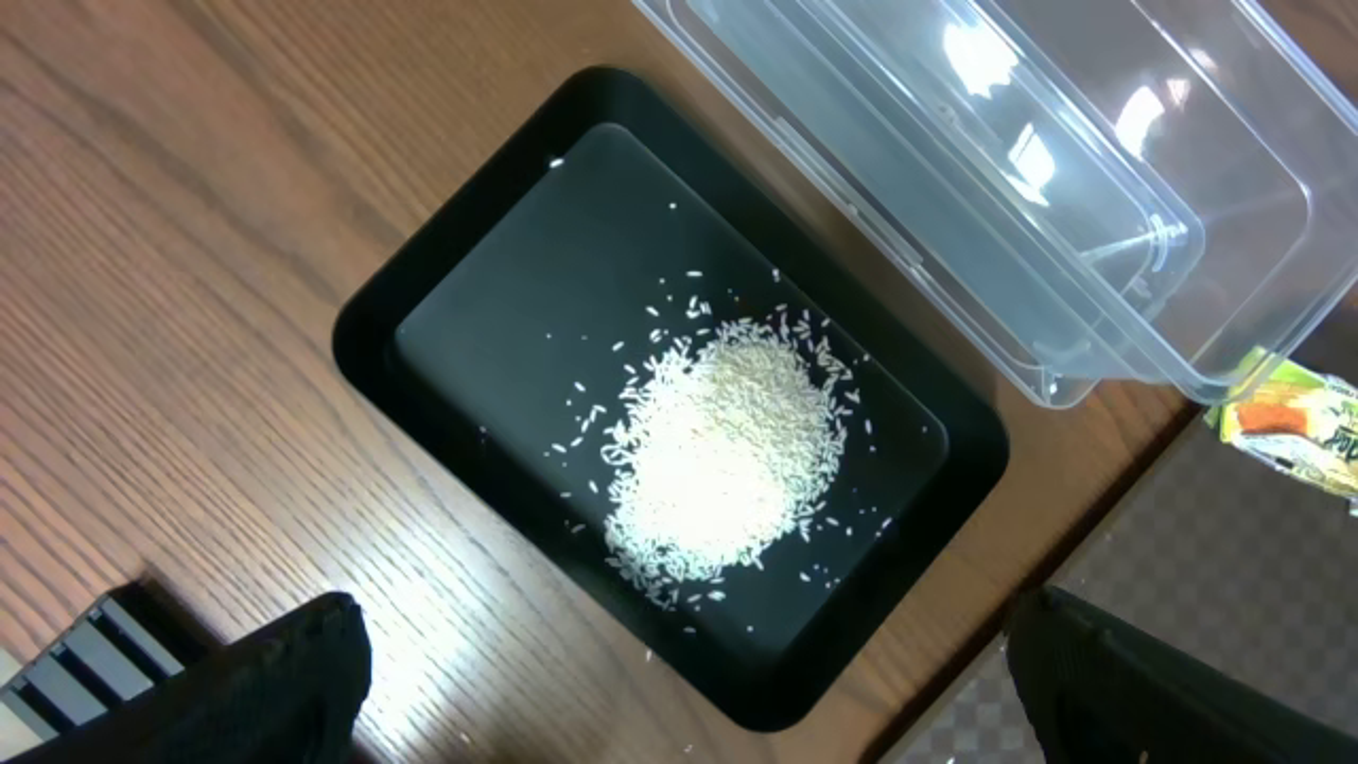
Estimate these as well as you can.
Question: narrower than 10 centimetres, the black tray?
A) Yes B) No
Answer: B

Question: Find the real distance, not the image one, between the snack wrapper at pixel (1289, 425) and the black tray at pixel (605, 209).
A) 37.5 centimetres B) 72.1 centimetres
Answer: A

Question: What's your best estimate of how long the black tray is?
A) 53.3 centimetres B) 29.5 centimetres
Answer: B

